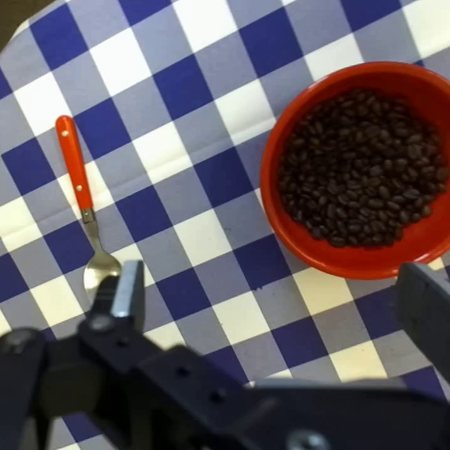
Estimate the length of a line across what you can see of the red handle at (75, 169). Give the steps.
Actual span: about 8.7 cm
Edge pixels: (62, 115), (85, 208)
Span in the image = sqrt((85 - 62)^2 + (208 - 115)^2) = 96 px
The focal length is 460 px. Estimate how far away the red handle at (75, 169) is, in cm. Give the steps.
Depth = focal length * actual span / span in the image = 460 * 8.7 / 96 = 41.7 cm
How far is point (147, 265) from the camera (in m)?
0.440
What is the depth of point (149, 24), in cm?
38.9
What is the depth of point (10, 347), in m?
0.105
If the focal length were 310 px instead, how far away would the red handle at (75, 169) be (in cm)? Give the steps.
Depth = focal length * actual span / span in the image = 310 * 8.7 / 96 = 28.1 cm
